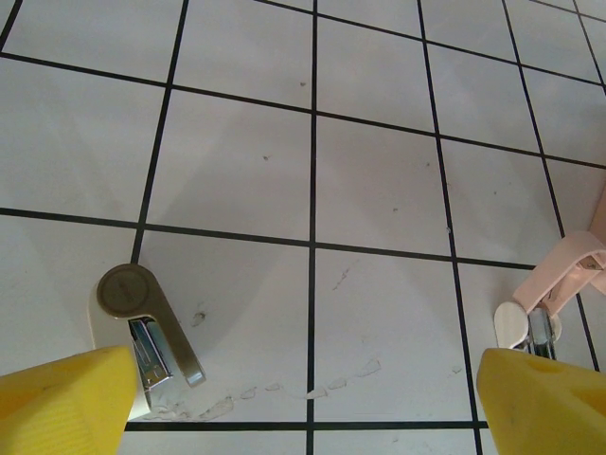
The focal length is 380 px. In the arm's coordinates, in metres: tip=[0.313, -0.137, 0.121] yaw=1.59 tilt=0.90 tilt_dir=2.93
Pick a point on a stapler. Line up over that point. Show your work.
Stapler: pixel (559, 280)
Going straight down, the gripper lands at: (245, 377)
Gap right in the picture ≈ 0.163 m
Gap up in the picture ≈ 0.050 m
Picture right, in the arm's axes = (cos(yaw), sin(yaw)) = (cos(1.59), sin(1.59)) = (-0.019, 1.000)
Picture up, in the arm's axes = (-sin(yaw), cos(yaw)) = (-1.000, -0.019)
Move = gap right × picture right + gap up × picture up = 0.163 × (-0.019, 1.000) + 0.050 × (-1.000, -0.019) = (-0.053, 0.162) m
New position = tip + move = (0.313, -0.137) + (-0.053, 0.162) = (0.260, 0.025) m
Distance to move = √((-0.053)² + 0.162²) = 0.170 m
Lined up before moving (within 0.02 m)? 0.170 ≥ 0.02, so no
